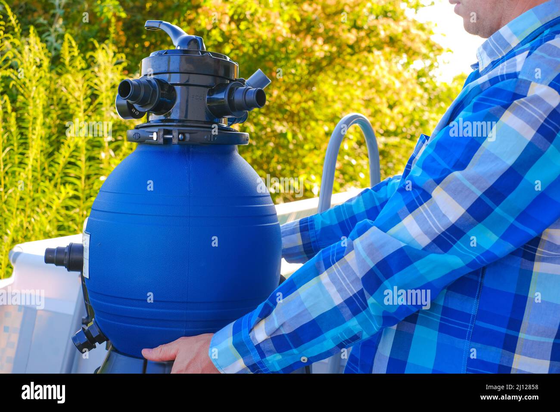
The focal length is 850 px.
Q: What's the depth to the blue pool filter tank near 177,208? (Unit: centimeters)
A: Maybe 126.2 cm.
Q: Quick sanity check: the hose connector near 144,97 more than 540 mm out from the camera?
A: Yes
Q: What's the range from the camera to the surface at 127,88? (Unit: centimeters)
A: Estimated at 129.5 cm.
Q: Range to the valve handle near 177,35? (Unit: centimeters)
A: I'd estimate 138.3 cm.
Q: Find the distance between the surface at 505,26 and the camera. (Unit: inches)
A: Approximately 52.4 in.
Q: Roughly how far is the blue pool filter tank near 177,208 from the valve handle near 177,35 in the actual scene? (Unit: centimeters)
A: About 30.7 cm apart.
